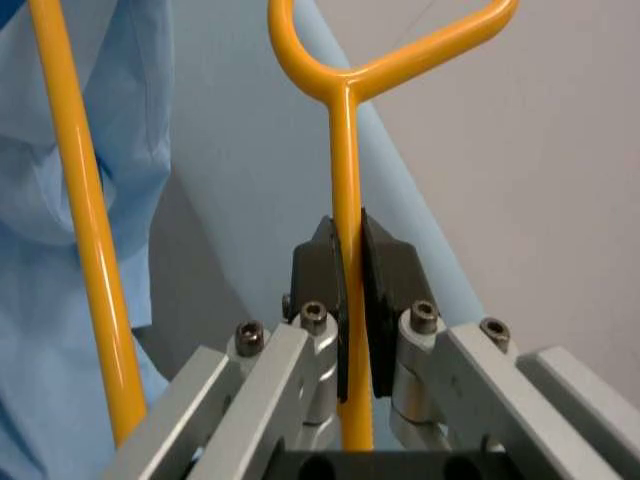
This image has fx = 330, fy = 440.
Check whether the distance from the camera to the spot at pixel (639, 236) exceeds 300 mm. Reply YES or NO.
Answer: YES
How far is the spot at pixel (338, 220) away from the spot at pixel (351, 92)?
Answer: Estimated: 40 mm.
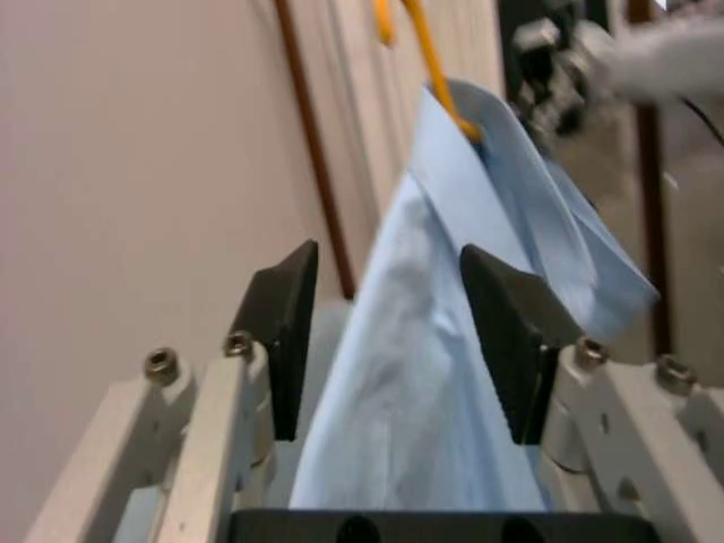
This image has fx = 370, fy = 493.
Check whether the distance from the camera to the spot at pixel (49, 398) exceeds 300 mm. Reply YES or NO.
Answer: YES
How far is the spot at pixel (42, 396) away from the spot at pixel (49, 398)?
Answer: Estimated: 9 mm.
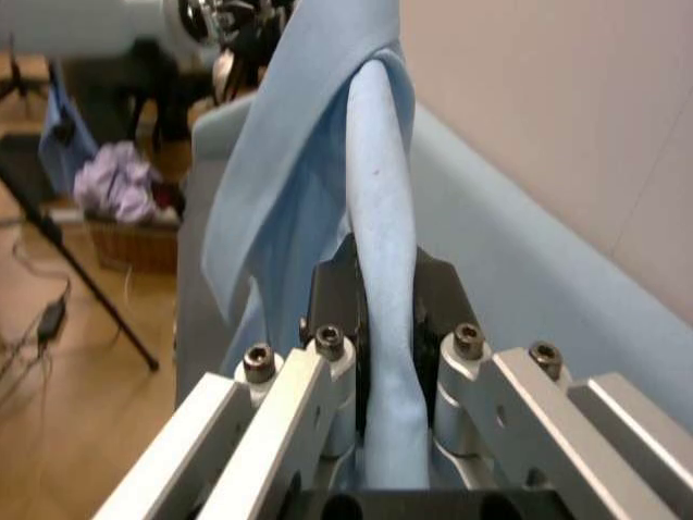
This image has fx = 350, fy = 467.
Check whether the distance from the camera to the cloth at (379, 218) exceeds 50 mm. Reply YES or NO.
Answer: YES
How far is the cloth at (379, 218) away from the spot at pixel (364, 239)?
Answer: Estimated: 7 mm.
